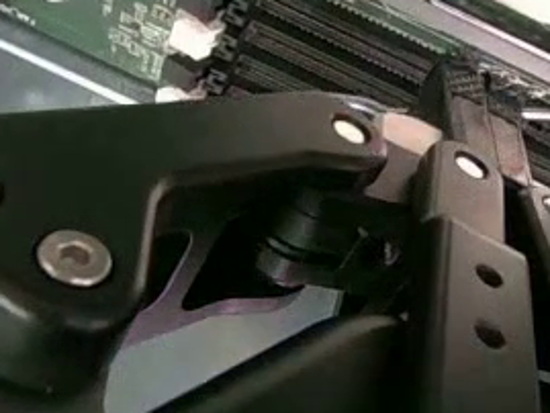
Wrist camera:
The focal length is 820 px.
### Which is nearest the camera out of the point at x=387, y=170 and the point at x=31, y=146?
The point at x=31, y=146 is closer.

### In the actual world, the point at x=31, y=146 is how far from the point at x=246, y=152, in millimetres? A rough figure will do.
~24 mm

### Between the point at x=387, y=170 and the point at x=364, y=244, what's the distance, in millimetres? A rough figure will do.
It comes to 12 mm.

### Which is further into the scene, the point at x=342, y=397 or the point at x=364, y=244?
The point at x=364, y=244 is more distant.

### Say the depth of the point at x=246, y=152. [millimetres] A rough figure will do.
The depth is 98 mm.

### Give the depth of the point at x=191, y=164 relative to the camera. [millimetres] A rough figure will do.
Depth: 92 mm.

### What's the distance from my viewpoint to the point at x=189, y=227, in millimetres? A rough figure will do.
The depth is 96 mm.

